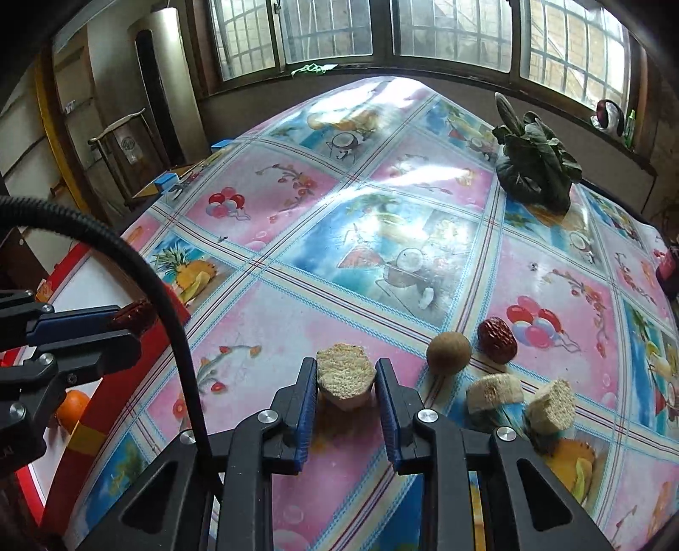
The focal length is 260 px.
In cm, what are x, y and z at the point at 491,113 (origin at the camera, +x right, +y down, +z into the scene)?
(60.6, -76.4, 72.5)

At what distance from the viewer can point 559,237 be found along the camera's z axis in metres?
0.19

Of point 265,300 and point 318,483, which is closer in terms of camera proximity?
point 318,483

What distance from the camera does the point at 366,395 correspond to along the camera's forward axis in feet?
0.35

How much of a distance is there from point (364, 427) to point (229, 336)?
99mm

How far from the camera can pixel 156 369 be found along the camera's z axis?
142 mm

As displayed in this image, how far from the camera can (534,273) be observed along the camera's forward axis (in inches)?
6.56

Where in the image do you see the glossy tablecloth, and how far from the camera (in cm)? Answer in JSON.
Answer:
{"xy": [382, 178], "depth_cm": 26.0}

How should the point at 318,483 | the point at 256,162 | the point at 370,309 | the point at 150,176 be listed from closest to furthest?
the point at 318,483, the point at 370,309, the point at 256,162, the point at 150,176

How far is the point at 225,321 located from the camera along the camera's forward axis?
16.3cm

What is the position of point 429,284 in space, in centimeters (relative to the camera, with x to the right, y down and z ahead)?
(5.8, -1.2, 16.8)

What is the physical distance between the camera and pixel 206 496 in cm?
5.1

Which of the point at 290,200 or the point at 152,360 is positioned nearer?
the point at 152,360

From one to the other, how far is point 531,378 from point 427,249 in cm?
11.9

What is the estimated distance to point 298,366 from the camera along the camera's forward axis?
140 mm

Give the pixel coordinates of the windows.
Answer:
[424, 30]

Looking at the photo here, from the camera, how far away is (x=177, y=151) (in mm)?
1294

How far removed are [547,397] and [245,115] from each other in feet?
6.04

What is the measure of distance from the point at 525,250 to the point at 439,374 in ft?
0.48
